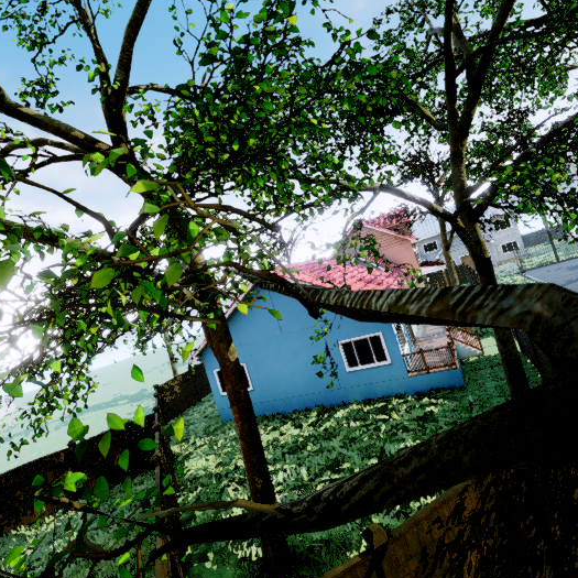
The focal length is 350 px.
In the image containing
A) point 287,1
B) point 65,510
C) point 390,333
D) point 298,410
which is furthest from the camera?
point 298,410

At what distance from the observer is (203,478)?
516 inches

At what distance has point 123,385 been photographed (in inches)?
1839

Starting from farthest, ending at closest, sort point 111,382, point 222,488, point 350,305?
1. point 111,382
2. point 222,488
3. point 350,305

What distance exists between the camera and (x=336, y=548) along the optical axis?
8.47m

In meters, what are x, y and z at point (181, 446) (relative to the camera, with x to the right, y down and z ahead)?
(-5.15, 7.51, 17.15)

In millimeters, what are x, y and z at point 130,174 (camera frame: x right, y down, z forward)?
(-954, -691, 2093)

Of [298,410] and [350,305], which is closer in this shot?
[350,305]

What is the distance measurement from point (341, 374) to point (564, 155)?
1118cm

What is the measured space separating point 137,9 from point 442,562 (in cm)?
1003

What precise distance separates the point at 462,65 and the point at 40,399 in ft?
41.6

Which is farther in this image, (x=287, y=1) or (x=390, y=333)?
(x=390, y=333)

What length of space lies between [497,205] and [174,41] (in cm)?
775

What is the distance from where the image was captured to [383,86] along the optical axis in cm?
1077

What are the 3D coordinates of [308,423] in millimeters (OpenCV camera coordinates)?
(852, 5708, 15259)

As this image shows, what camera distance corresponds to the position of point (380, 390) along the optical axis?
1544 cm

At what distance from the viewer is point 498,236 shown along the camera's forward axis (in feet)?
150

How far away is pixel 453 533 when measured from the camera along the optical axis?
5.18m

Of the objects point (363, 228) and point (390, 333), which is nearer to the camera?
point (390, 333)

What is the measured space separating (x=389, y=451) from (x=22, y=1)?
1418 centimetres

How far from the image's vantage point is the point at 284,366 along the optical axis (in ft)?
55.9

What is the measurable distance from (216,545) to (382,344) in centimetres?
924

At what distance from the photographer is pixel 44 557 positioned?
11190mm
